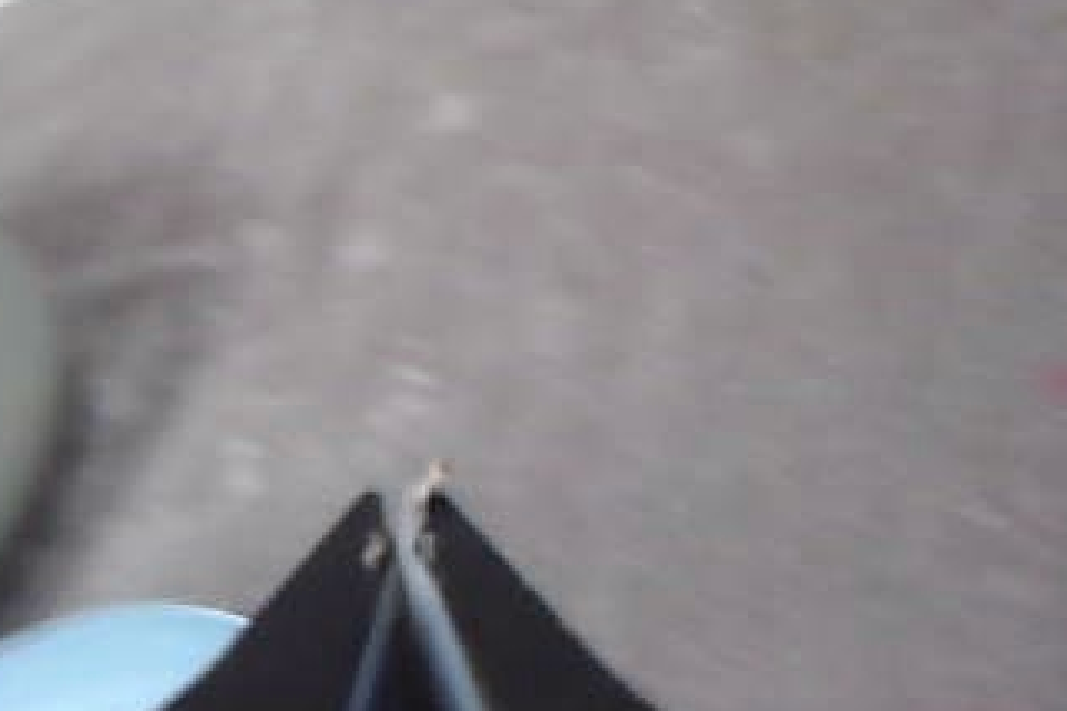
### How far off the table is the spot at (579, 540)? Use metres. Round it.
Relative to the table, the height of the spot at (579, 540) is 0.00 meters.

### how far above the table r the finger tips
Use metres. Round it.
To bring its tips level with the table, the hand must descend 0.13 meters.

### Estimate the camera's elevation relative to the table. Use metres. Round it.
The lens's height over the table is 0.21 meters.

